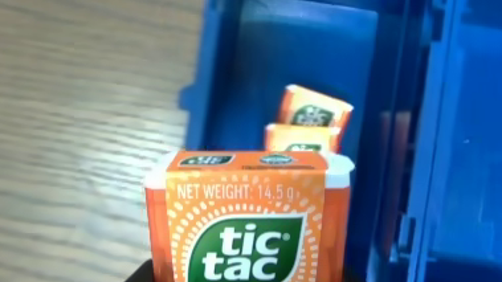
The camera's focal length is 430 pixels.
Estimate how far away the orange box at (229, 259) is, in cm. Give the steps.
True span ≈ 3.1 cm
Edge pixels: (154, 259), (342, 259)
Apparent span = 342 − 154 = 188 px
Depth = focal length × true span ÷ apparent span = 430 × 3.1 ÷ 188 = 7.1 cm
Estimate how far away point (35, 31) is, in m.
0.261
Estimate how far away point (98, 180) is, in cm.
25.6
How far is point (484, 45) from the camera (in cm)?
24.9
